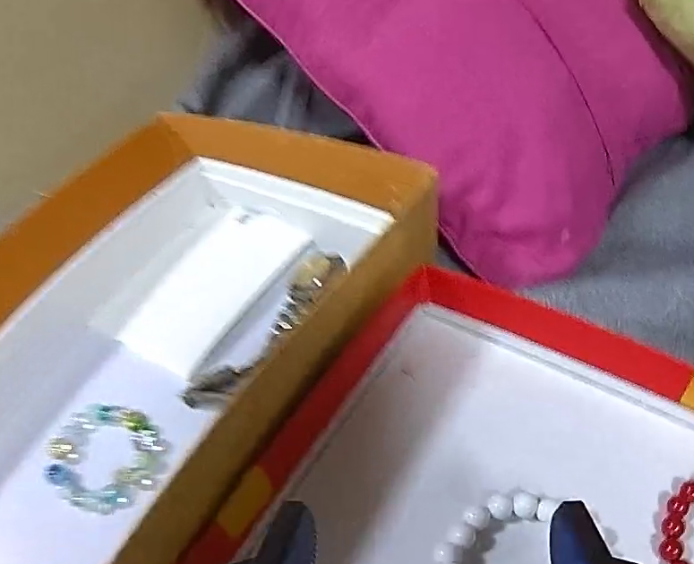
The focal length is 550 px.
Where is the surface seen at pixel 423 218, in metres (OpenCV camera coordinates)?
(0.034, -0.029, 0.245)

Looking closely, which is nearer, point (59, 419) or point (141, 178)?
point (59, 419)

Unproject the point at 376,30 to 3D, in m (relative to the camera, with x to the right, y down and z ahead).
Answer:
(0.012, -0.138, 0.278)

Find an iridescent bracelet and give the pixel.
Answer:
(69, 468)

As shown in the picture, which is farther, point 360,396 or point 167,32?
point 167,32

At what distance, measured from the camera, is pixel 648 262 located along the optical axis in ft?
0.86

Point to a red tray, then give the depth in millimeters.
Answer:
(608, 341), 203 millimeters

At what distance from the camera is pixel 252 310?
26.7 cm

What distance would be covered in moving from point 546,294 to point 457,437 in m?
0.09

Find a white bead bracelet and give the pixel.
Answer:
[457, 558]

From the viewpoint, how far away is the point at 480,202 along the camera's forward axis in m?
0.27

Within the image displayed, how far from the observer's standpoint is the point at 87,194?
0.30 m

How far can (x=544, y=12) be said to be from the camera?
28.5 cm

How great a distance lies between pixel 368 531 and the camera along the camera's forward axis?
7.19 inches

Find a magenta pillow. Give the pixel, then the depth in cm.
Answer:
(445, 28), 27.4 cm

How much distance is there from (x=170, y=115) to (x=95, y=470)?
0.22 metres

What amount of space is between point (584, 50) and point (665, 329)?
0.571ft

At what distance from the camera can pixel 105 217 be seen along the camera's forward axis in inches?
12.13

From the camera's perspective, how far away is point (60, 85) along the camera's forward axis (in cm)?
32.0

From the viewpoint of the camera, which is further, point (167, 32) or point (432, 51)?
point (167, 32)

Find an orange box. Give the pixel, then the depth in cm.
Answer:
(286, 146), 29.0 cm

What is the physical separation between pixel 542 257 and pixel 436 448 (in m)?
0.12
